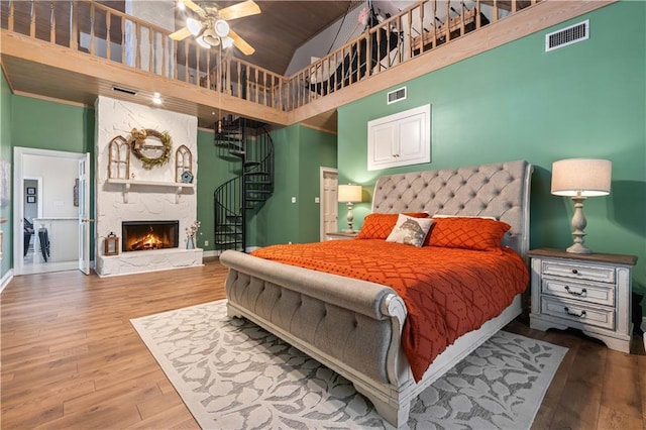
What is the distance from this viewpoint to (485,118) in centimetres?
334

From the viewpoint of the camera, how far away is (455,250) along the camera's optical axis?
2.53 metres

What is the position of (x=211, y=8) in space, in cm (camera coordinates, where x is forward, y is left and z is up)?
(314, 121, 224)

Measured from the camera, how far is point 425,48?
4379mm

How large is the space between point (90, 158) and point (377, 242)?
512cm

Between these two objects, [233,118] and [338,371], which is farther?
[233,118]

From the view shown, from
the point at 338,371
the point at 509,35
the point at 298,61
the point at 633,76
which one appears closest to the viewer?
the point at 338,371

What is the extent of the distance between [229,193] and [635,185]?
6.59 metres

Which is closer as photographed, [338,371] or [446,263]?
[338,371]

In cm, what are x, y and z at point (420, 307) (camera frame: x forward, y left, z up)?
(139, -47, -44)

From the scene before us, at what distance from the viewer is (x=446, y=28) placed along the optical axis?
367cm

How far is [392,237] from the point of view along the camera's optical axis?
123 inches

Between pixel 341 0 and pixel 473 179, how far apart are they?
576 centimetres

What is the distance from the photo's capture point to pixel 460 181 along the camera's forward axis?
336 centimetres

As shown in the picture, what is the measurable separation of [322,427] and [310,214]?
5.01 meters

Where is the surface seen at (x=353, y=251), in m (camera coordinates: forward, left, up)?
(2.46, -0.26, -0.31)

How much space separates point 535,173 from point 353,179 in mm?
2546

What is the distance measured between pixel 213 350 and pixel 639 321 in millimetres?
3397

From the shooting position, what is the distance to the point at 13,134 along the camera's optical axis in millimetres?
4473

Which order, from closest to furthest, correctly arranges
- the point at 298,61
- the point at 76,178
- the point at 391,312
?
the point at 391,312
the point at 76,178
the point at 298,61

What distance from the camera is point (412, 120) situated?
13.1ft

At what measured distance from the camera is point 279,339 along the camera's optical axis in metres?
2.34

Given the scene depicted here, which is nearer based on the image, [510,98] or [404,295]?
[404,295]
